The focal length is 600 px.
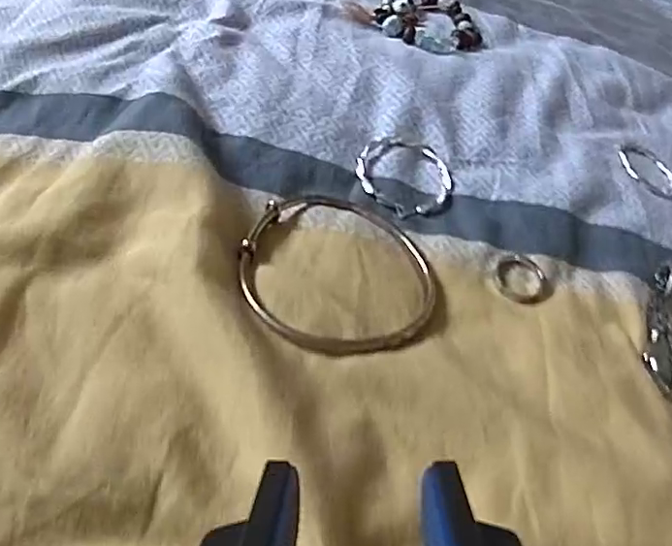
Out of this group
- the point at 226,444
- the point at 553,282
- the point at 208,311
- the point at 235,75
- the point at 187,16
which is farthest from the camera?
the point at 187,16

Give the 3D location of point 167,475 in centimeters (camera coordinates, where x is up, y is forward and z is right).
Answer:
(-5.4, 14.9, -4.6)

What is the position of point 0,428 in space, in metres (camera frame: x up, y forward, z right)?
(-0.042, 0.146, -0.096)

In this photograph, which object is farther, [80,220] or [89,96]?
[89,96]

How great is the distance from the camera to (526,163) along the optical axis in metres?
0.26

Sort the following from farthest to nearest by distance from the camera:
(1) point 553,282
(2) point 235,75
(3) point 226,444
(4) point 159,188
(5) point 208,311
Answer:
(2) point 235,75
(1) point 553,282
(4) point 159,188
(5) point 208,311
(3) point 226,444

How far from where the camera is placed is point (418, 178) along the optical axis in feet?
0.80

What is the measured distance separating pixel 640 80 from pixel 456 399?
29.3 cm

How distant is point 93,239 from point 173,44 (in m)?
0.13

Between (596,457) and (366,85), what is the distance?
192 mm

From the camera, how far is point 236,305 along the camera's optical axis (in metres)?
0.18

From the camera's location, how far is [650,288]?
230 millimetres

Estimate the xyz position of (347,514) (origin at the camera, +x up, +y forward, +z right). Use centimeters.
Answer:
(-6.4, 14.9, 0.3)

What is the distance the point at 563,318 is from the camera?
8.32 inches

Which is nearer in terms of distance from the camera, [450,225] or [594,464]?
[594,464]

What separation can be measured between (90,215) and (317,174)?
89mm

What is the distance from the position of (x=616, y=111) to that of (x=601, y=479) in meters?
0.23

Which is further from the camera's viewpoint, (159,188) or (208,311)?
(159,188)

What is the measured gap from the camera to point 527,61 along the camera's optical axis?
1.054 ft

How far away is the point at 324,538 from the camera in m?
0.14

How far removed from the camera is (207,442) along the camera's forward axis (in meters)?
0.15

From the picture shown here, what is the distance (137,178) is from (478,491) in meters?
0.15

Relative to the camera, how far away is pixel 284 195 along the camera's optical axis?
0.732ft
